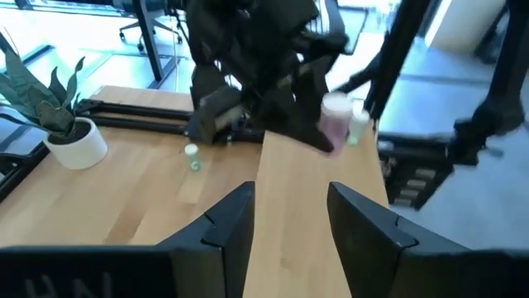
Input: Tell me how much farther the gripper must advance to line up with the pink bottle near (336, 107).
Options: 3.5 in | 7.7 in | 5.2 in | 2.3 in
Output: 5.2 in
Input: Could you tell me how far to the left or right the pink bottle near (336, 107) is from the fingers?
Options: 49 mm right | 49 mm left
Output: 49 mm right
